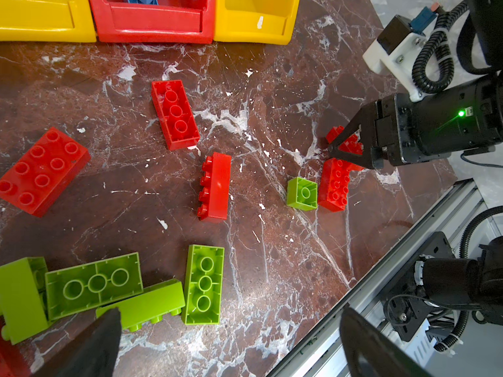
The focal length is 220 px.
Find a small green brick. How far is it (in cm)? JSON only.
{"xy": [302, 187], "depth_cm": 27.4}
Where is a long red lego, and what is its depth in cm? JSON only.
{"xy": [32, 183], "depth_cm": 17.3}
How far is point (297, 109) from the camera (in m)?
0.330
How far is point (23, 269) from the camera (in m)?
0.151
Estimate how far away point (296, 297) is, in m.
0.264
